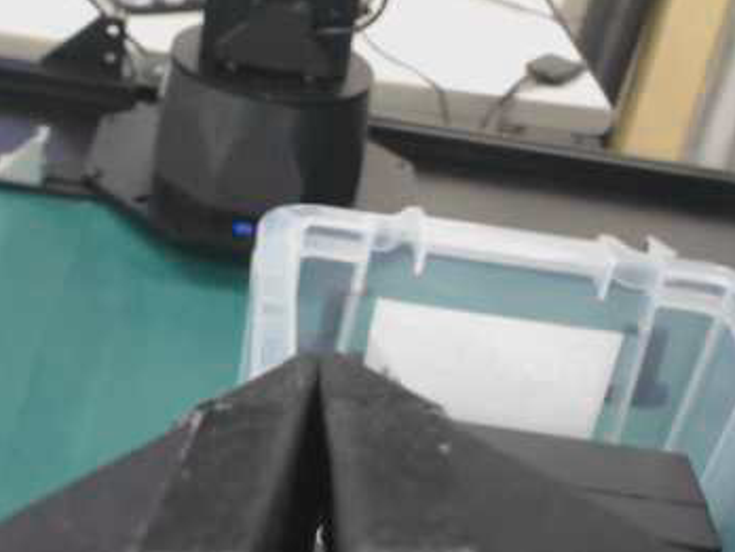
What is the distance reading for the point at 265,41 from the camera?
73.7cm

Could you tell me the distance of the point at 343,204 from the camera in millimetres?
775

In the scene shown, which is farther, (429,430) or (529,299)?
(529,299)

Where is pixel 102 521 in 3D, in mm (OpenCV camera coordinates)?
(-19, 18, 100)

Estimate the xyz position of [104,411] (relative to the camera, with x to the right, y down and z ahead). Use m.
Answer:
(-0.119, 0.061, 0.615)

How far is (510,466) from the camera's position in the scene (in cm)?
11.2

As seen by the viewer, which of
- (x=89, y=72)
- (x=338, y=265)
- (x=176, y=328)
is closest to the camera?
(x=338, y=265)

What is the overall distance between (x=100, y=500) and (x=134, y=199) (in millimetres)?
654

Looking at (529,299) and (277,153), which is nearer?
(529,299)

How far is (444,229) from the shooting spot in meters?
0.496

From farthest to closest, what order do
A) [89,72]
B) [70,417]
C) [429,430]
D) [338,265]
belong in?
[89,72], [70,417], [338,265], [429,430]

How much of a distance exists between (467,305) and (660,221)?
398mm

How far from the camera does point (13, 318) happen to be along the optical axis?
2.181 ft

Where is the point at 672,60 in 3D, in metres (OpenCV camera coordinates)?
(0.429, -0.302, 1.963)

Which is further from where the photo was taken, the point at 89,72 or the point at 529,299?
the point at 89,72

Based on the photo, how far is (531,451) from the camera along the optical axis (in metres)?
0.467

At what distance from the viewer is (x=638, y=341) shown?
515 millimetres

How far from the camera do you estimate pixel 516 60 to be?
1.157 meters

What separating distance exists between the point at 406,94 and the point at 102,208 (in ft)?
1.175

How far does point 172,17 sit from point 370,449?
1048 millimetres

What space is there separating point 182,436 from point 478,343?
0.404 m

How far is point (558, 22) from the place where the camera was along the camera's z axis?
4.164 feet

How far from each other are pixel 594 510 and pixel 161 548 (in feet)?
0.105
